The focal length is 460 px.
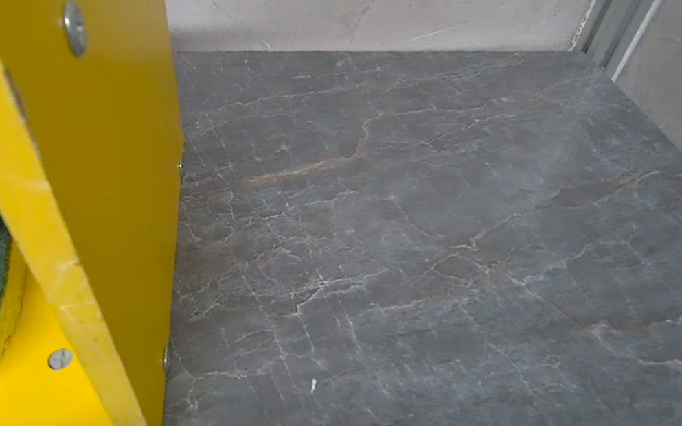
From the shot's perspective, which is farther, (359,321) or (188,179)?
(188,179)

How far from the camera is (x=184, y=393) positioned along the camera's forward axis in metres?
0.184

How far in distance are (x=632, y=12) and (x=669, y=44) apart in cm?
4.0

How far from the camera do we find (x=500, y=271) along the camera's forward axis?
257 mm

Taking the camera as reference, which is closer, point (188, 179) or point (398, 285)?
point (398, 285)

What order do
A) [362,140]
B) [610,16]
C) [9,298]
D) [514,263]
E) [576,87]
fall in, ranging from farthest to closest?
[610,16] → [576,87] → [362,140] → [514,263] → [9,298]

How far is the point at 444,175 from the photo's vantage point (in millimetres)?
311

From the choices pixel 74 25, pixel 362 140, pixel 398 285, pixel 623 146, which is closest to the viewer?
pixel 74 25

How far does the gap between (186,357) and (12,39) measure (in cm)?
15.4

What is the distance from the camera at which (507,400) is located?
20.5 cm

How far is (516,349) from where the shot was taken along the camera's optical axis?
22.3 cm

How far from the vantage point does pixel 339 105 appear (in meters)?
0.357

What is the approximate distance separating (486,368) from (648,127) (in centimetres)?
25.0

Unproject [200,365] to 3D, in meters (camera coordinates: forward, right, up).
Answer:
(0.194, -0.063, -0.064)

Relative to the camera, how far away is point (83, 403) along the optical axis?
0.162m

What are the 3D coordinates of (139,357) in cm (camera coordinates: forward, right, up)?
(14.1, -6.7, -4.5)

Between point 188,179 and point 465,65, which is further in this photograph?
point 465,65

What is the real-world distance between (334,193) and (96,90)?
0.183m

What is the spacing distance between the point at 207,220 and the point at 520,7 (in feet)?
1.173

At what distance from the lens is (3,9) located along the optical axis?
0.225 ft

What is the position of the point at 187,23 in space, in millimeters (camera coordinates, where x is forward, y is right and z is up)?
(415, -141, 159)

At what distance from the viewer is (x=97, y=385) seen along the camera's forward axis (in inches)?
4.98

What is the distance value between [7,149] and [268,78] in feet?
1.030
